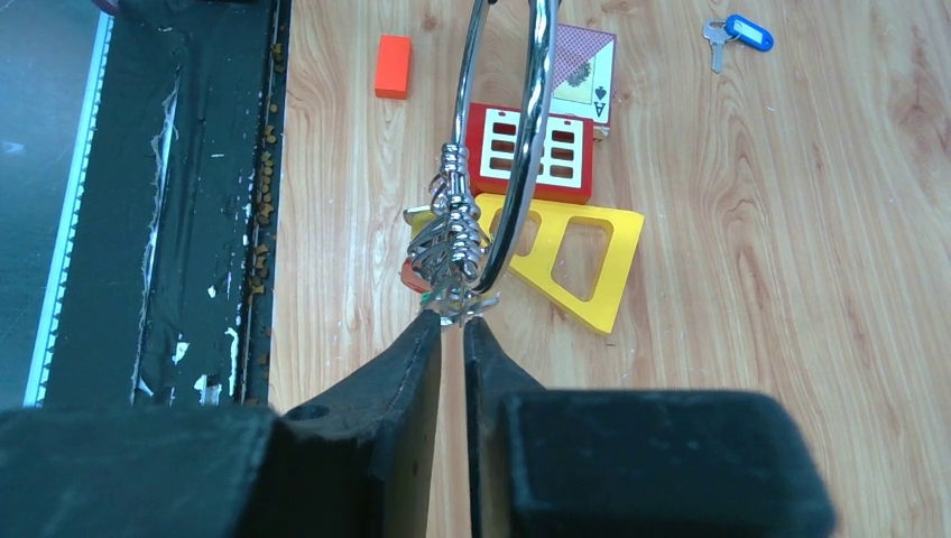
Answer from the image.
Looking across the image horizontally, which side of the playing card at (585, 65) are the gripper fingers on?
left
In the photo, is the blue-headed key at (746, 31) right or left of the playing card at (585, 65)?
right
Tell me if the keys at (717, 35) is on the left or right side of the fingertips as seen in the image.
right
